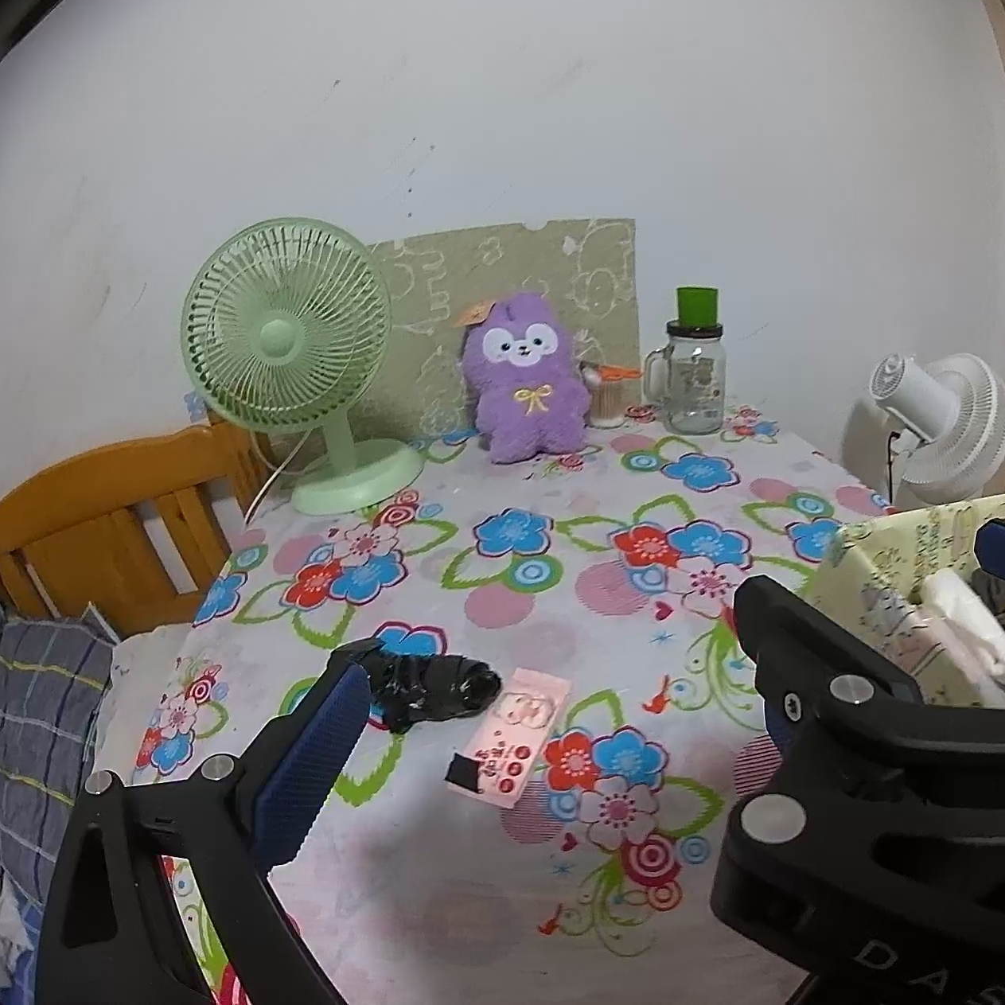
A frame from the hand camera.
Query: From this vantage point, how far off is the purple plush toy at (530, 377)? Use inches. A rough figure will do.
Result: About 22 inches from the camera.
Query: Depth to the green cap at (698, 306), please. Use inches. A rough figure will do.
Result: It's about 21 inches away.
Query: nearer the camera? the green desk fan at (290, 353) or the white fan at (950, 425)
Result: The green desk fan.
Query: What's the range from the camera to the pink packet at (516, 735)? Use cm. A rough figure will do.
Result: 25 centimetres from the camera.
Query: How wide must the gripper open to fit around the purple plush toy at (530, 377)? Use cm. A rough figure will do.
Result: 13 centimetres, roughly.
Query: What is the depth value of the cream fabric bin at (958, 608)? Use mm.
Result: About 221 millimetres from the camera.
